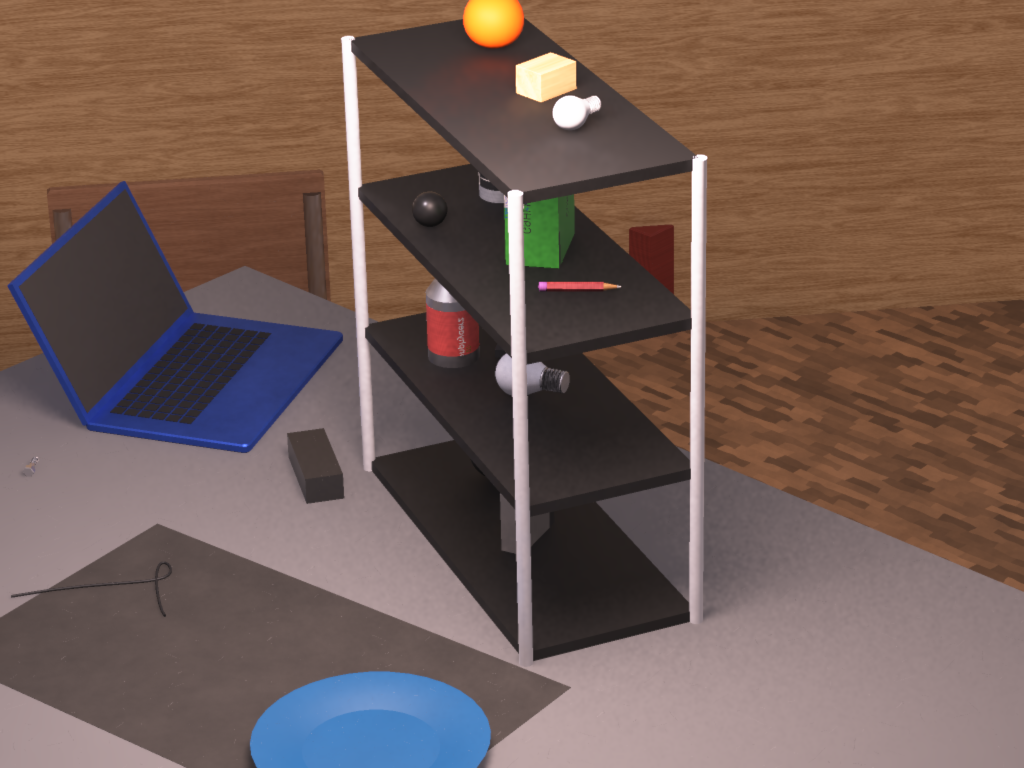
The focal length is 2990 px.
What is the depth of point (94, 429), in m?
3.750
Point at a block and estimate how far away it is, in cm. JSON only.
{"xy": [315, 466], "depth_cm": 359.1}
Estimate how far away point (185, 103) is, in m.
5.661
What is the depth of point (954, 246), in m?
5.990
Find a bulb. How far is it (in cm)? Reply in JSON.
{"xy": [574, 111], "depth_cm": 312.1}
